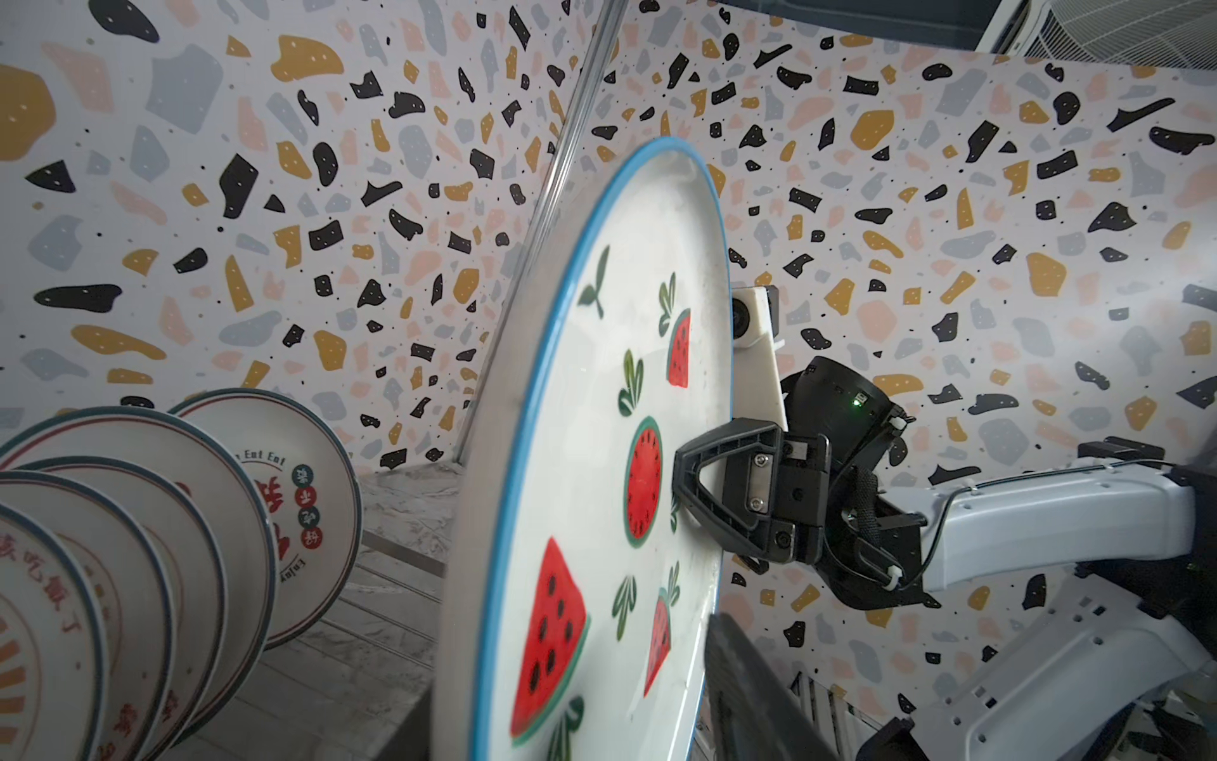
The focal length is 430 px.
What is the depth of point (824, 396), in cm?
28.9
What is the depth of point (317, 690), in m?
0.361
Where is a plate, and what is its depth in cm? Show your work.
Position in the image: (281, 442)
Edges: (240, 389), (329, 605)
Apparent size = sqrt((329 - 240)**2 + (605 - 389)**2) = 234 px
Real size ~ 17.8 cm
Distance = focal length * real size / apparent size = 430 * 17.8 / 234 = 32.7 cm
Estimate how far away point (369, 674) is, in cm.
39.4
